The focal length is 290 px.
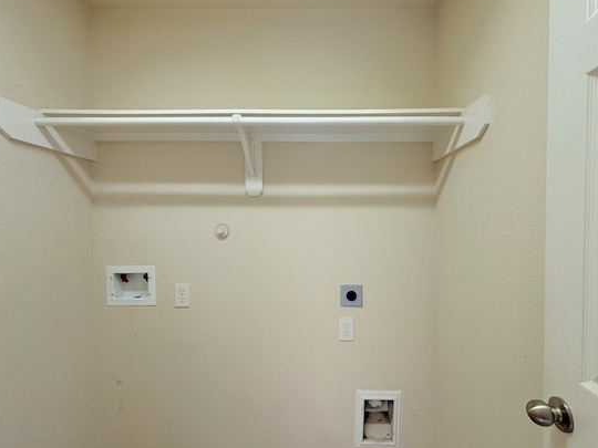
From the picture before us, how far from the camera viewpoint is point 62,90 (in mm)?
1444

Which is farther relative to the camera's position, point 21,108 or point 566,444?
point 21,108

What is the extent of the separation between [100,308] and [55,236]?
1.51 feet

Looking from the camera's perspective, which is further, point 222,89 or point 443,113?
point 222,89

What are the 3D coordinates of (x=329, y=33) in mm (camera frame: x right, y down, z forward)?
(162, -972, 1518)

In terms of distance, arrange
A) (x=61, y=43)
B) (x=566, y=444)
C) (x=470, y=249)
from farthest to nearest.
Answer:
1. (x=61, y=43)
2. (x=470, y=249)
3. (x=566, y=444)

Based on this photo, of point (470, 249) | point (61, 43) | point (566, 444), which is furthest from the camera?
point (61, 43)

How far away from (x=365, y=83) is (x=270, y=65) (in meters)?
0.50

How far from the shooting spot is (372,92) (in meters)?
1.51

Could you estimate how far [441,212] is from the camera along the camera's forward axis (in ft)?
4.69

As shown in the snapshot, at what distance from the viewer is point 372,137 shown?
151 centimetres

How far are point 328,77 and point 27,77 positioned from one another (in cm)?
129

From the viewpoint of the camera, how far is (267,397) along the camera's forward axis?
1.59 metres

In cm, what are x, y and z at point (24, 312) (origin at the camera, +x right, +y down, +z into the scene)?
(-109, 36, 124)

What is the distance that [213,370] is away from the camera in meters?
1.61

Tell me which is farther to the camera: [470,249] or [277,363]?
[277,363]

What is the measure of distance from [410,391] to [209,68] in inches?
78.8

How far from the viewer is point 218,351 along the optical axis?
5.26ft

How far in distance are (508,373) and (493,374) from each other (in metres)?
0.09

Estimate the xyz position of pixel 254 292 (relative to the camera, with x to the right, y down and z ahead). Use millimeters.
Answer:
(-235, 370, 1592)

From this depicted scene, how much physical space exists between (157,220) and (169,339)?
0.64 meters

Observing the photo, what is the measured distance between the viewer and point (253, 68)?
155cm

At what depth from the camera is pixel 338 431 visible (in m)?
1.56
